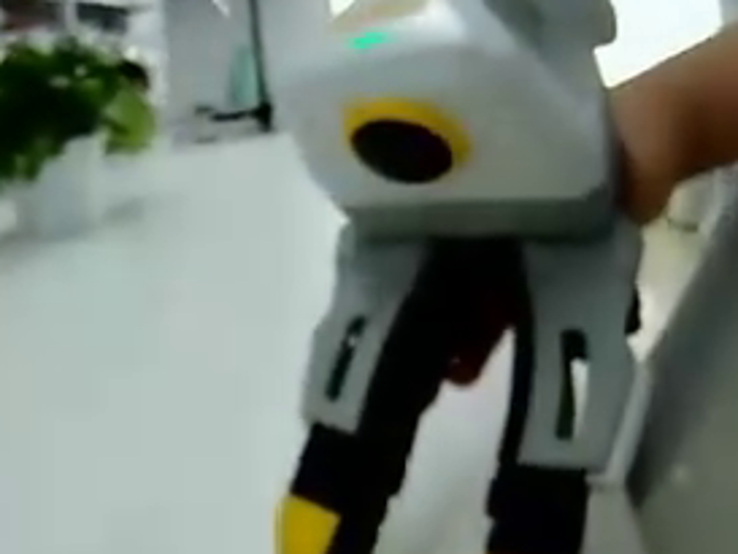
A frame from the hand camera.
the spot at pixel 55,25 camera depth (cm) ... 303
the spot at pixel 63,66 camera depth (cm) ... 65
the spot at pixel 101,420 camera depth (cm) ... 27
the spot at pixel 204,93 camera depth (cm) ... 483
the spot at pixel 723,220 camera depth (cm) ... 24
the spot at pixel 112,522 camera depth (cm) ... 20
